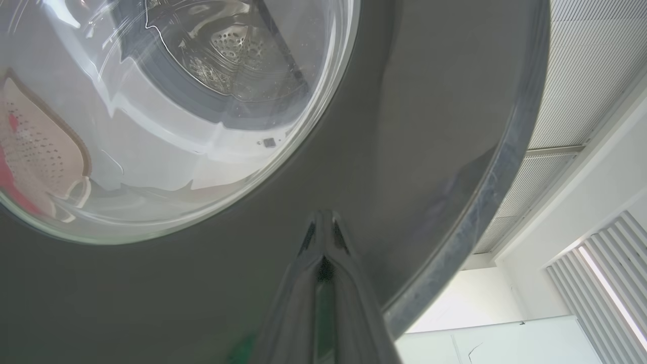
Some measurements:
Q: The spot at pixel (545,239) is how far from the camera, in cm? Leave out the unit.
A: 191.9
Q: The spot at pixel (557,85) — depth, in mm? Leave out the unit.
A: 1344
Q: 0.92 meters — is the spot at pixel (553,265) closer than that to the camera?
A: No
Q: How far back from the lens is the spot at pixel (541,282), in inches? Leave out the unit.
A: 77.2
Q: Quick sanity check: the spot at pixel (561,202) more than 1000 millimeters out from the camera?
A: Yes
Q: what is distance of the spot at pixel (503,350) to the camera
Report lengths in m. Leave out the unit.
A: 1.237
